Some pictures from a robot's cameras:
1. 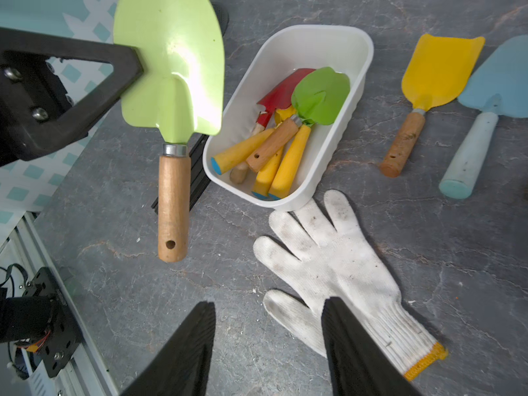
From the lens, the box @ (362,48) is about 277mm away.
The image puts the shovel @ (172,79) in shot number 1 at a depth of 155mm.
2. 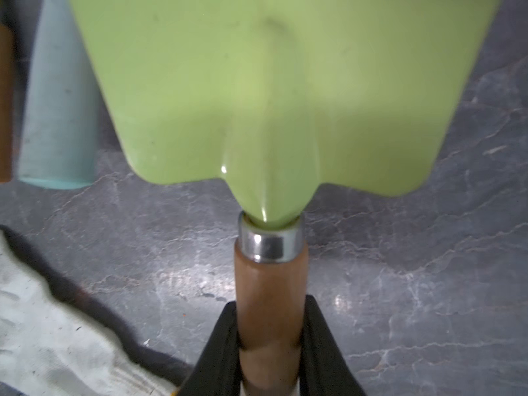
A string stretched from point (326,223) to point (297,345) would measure 57mm.
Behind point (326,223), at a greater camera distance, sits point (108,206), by 25mm.
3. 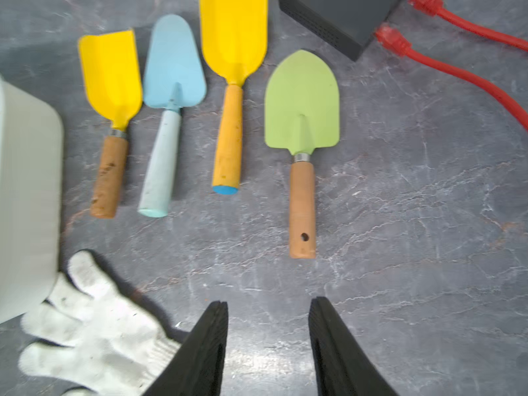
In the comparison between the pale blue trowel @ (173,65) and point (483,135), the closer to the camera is point (483,135).
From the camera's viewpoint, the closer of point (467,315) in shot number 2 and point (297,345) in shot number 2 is point (297,345) in shot number 2.
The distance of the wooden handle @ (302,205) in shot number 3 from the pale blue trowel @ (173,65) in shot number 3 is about 199mm.
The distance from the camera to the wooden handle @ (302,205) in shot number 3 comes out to 196mm.
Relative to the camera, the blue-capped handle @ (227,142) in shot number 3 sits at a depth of 210mm.
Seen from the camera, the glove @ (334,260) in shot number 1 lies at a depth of 261mm.
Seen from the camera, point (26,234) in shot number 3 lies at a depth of 229mm.
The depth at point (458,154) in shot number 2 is 97mm.
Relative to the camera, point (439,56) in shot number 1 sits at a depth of 271mm.
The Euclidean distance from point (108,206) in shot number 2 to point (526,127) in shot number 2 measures 215mm.
